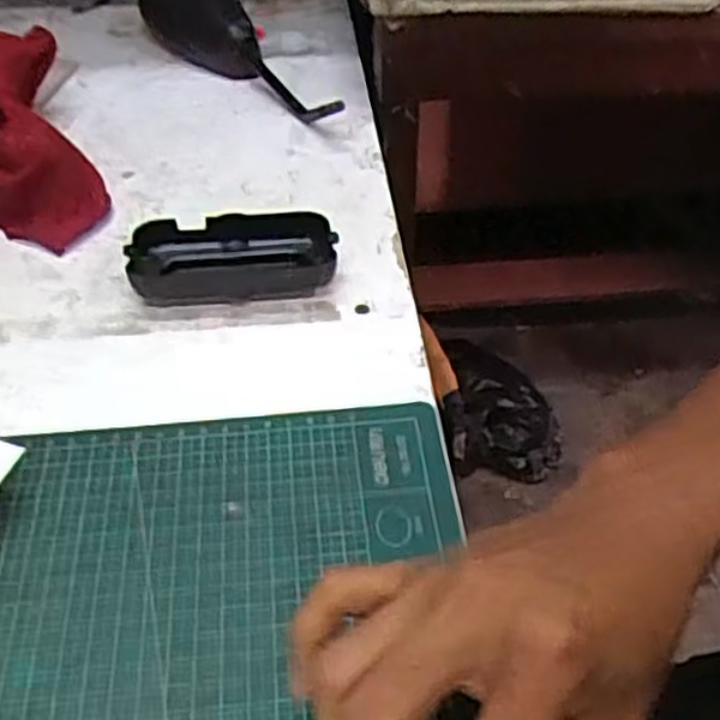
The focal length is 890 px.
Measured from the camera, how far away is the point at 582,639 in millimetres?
247

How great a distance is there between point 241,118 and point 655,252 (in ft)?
2.496

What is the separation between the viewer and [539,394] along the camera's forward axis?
1.385 meters

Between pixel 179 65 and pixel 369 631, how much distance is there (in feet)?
1.932

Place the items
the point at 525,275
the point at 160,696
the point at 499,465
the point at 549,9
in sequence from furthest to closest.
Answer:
1. the point at 499,465
2. the point at 525,275
3. the point at 549,9
4. the point at 160,696

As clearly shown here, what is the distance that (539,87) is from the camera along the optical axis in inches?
25.99

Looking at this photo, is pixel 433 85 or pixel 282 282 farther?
pixel 433 85

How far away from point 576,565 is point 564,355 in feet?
4.364

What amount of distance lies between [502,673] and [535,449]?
3.666 feet

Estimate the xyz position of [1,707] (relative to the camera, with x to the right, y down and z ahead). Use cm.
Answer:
(-13.1, 12.7, 33.0)

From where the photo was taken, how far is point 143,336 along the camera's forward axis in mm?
484

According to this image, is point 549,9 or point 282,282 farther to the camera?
point 549,9

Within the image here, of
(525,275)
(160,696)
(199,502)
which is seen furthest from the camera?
(525,275)

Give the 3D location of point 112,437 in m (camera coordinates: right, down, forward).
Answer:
(-0.117, 0.037, 0.425)

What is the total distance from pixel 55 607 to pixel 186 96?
0.458 m

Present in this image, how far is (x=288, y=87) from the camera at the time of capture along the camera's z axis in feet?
2.365

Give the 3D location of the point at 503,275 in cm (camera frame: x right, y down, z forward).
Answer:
(19.1, -11.3, 117.4)

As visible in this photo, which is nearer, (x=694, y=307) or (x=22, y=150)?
(x=22, y=150)

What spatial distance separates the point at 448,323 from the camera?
156.0 cm

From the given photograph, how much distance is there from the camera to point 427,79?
65.1cm

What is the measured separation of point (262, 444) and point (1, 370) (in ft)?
0.489

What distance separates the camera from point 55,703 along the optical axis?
0.331 m

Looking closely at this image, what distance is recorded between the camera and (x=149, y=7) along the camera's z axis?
760mm
